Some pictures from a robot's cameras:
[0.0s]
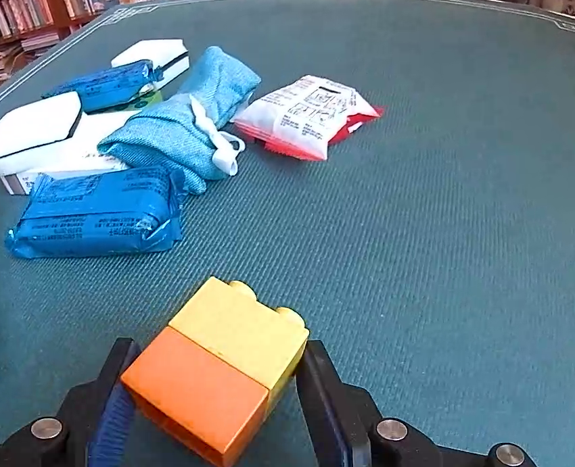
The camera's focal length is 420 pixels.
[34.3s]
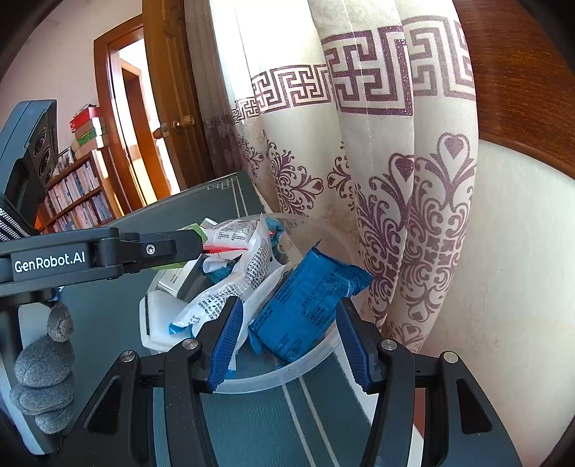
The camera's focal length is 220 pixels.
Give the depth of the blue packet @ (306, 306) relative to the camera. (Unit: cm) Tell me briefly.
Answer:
15.1 cm.
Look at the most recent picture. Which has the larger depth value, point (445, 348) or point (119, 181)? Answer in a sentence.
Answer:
Point (119, 181) is deeper.
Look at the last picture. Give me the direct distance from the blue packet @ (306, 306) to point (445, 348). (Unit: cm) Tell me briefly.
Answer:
About 16.6 cm.
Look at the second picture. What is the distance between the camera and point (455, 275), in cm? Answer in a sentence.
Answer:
It's roughly 14.6 cm from the lens.
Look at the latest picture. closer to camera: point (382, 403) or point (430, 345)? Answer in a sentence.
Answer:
Point (382, 403) is closest.
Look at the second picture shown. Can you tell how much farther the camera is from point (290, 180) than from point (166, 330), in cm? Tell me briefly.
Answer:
Close to 12.1 cm.
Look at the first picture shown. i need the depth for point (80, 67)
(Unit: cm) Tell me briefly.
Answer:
Approximately 39.6 cm.
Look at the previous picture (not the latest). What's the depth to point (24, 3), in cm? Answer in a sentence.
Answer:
The camera is 146.1 cm from point (24, 3).
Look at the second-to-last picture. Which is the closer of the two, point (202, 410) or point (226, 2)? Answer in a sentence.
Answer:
Point (202, 410) is closest.
